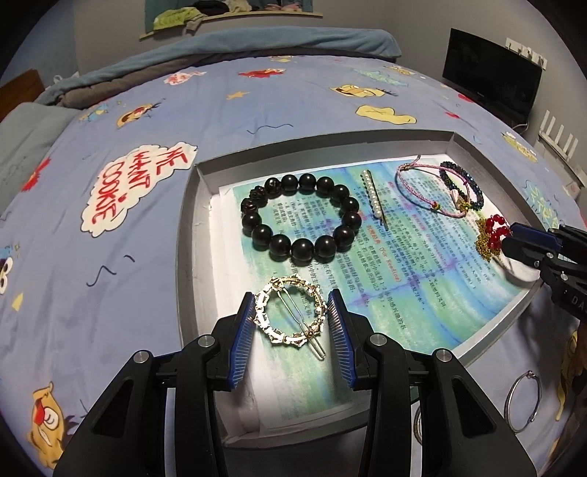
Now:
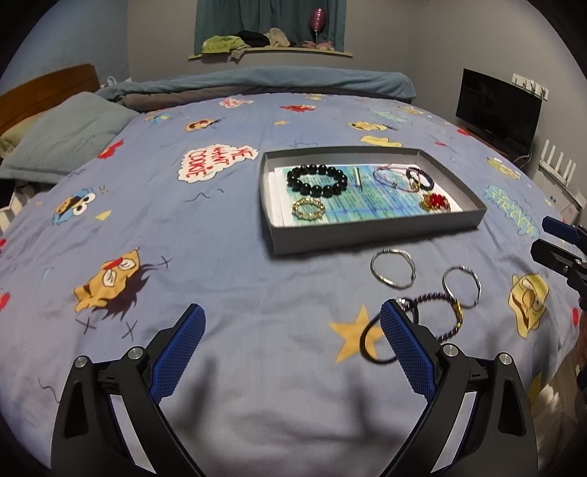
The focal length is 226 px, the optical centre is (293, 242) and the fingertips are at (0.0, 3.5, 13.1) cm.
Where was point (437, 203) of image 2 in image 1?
[499, 239]
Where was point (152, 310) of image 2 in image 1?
out of view
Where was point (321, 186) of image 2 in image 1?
[311, 241]
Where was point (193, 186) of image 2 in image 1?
[97, 245]
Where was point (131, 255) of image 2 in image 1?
[49, 401]
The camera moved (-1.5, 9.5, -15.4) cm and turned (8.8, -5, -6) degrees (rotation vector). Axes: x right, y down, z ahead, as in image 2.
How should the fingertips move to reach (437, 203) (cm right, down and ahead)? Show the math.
Match in image 1: (499, 239)
Lens distortion: too large to triangulate
Depth by eye ≈ 27.5 cm
Right of the camera ≈ 20.9 cm
Down from the camera ≈ -5.5 cm
From the fingertips = (right, down, depth) - fingertips = (20.9, -5.5, 27.5) - (0.0, 3.5, 13.1) = (20.9, -9.0, 14.4) cm
Between the fingers? no
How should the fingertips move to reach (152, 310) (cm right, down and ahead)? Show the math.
Match in image 1: out of view, so can't triangulate
Depth by eye ≈ 16.0 cm
Right of the camera ≈ -12.0 cm
Down from the camera ≈ 5.9 cm
From the fingertips = (right, down, depth) - fingertips = (-12.0, 5.9, 16.0) - (0.0, 3.5, 13.1) = (-12.0, 2.4, 2.9) cm
Between the fingers? no
